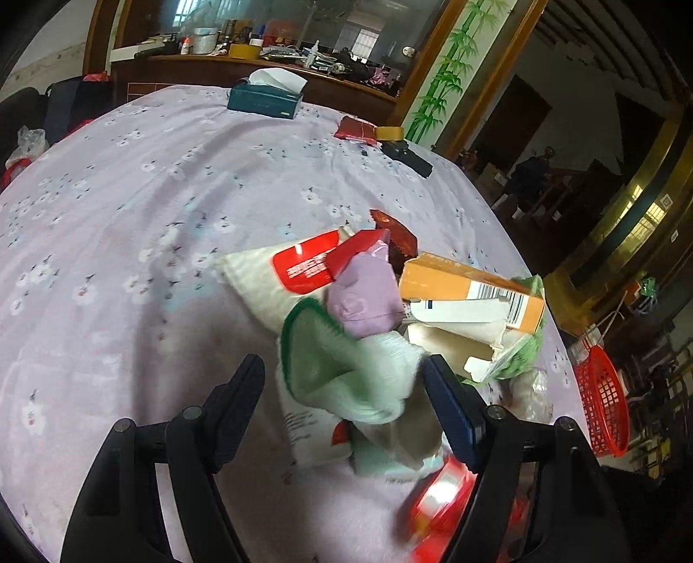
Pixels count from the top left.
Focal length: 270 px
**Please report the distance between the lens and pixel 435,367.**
0.10 meters

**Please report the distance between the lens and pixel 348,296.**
0.14 meters

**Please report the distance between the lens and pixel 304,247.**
0.18 meters

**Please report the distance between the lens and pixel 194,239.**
0.19 meters

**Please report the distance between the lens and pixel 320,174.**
0.33 meters

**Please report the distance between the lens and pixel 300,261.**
0.17 meters

